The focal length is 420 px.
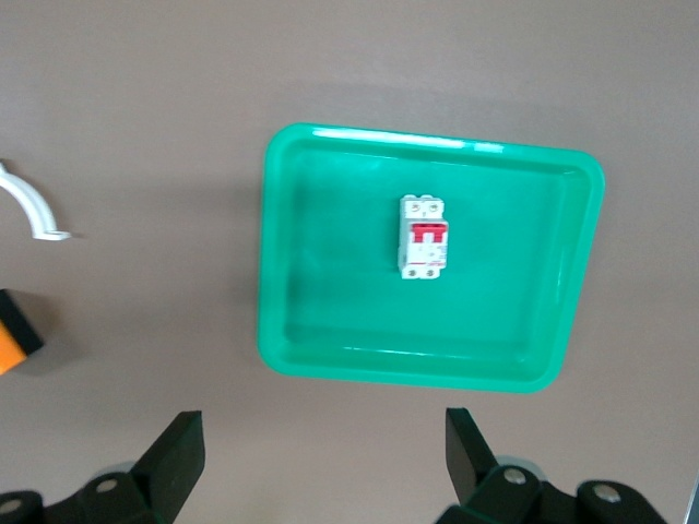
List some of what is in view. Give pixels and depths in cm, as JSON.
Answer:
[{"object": "orange box", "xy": [16, 342], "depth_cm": 44.7}]

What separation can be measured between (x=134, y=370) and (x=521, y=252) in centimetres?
45.8

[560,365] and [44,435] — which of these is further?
[44,435]

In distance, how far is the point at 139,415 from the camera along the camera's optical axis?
50.5 centimetres

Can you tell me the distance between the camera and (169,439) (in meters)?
0.127

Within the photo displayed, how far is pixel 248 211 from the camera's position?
1.448 ft

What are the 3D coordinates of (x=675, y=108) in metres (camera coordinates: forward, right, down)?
(0.416, 0.322, -0.154)

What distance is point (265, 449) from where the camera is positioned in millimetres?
519

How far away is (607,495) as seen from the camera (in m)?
0.094

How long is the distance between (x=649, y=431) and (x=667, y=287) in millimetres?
187

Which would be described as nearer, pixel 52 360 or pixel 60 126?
pixel 60 126

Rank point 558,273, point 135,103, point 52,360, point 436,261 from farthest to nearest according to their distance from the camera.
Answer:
point 52,360, point 558,273, point 135,103, point 436,261

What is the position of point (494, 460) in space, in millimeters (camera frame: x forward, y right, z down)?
(114, 39, 53)

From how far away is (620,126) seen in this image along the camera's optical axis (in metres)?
0.421

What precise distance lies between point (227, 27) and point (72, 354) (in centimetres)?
39.6

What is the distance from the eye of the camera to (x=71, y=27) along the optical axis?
0.394 metres

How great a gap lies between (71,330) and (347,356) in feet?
1.032

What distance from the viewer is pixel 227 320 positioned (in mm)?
473
